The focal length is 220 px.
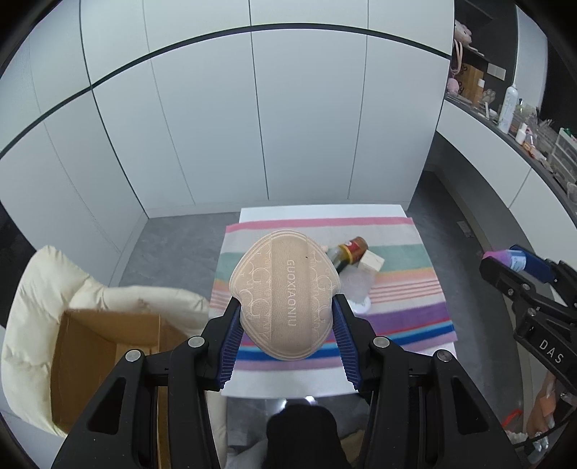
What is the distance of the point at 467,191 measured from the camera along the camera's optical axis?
1242mm

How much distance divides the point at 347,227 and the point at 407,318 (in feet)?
1.012

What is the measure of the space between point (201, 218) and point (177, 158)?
1.405 ft

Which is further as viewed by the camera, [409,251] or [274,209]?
[274,209]

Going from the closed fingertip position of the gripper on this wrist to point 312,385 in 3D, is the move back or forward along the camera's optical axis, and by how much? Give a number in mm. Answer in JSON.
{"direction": "forward", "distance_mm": 243}

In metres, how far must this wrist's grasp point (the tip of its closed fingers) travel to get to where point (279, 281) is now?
0.025

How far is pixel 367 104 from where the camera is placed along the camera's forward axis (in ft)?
2.650

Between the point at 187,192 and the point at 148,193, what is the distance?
290mm

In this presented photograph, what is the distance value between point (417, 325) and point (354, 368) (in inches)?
18.83

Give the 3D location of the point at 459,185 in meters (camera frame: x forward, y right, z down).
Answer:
(1.327, 1.374, -0.476)

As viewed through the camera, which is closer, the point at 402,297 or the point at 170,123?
the point at 402,297

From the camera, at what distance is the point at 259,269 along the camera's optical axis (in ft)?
0.368

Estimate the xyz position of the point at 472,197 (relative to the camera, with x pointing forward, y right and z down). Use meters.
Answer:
(1.197, 1.378, -0.353)

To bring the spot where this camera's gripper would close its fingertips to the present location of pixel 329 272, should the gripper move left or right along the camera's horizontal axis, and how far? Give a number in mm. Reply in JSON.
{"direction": "right", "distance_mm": 23}

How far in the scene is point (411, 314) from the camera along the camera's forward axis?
0.454 meters

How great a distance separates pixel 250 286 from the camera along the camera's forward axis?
108 mm

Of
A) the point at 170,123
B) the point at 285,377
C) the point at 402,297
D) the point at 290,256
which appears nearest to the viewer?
the point at 290,256

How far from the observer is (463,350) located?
0.734m

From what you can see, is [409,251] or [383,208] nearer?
[409,251]

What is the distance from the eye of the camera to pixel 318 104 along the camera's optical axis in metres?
0.828

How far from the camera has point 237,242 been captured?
60.8 cm

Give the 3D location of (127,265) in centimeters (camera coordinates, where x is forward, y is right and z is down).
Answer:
(111.4, -98.9, 12.8)

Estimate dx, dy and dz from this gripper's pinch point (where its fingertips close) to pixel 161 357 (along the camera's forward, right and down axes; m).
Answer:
(-0.061, -0.050, 0.010)

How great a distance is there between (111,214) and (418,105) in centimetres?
172.5

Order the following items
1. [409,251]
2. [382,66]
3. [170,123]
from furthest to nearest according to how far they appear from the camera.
[170,123] > [382,66] > [409,251]

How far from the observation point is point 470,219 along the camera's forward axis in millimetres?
1231

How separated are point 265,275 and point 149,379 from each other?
7.4cm
